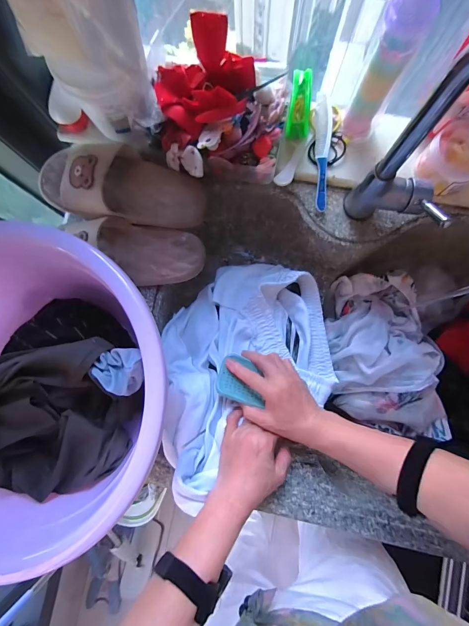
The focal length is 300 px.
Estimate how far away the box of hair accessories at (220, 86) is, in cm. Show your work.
Edge pixels: (218, 11), (218, 177)
Actual span across the line of sight ~ 24.1 cm
Apparent span = 177 - 11 = 166 px
Distance = focal length * actual span / apparent span = 300 * 24.1 / 166 = 43.6 cm
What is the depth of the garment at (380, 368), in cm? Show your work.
Edge pixels: (400, 274), (400, 434)
Actual span across the line of sight ~ 29.5 cm
Apparent span = 434 - 274 = 160 px
Distance = focal length * actual span / apparent span = 300 * 29.5 / 160 = 55.3 cm
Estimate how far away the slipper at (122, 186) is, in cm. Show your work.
Edge pixels: (39, 174), (206, 197)
Actual span across the line of sight ~ 26.1 cm
Apparent span = sqrt((206 - 39)**2 + (197 - 174)**2) = 169 px
Distance = focal length * actual span / apparent span = 300 * 26.1 / 169 = 46.3 cm
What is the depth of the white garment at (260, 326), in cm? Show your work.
Edge pixels: (200, 292), (200, 509)
Actual span across the line of sight ~ 34.9 cm
Apparent span = 509 - 292 = 217 px
Distance = focal length * actual span / apparent span = 300 * 34.9 / 217 = 48.2 cm
